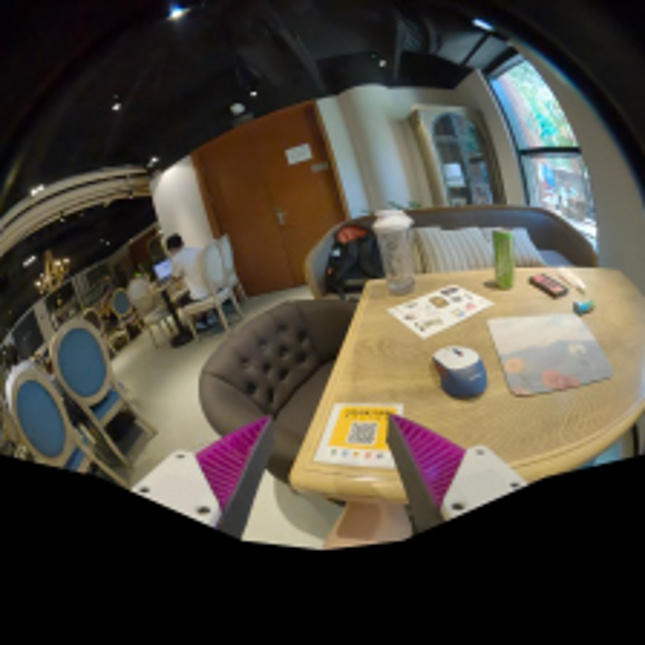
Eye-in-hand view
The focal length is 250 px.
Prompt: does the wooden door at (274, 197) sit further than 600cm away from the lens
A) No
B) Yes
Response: A

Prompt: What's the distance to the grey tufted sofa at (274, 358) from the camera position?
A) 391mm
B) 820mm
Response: B

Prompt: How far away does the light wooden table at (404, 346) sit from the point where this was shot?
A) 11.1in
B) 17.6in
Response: B

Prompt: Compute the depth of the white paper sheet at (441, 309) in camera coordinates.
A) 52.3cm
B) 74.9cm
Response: A

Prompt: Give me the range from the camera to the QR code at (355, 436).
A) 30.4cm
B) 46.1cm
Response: A

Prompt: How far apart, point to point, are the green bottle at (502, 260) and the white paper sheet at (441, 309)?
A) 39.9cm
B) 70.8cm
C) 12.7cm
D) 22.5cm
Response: D

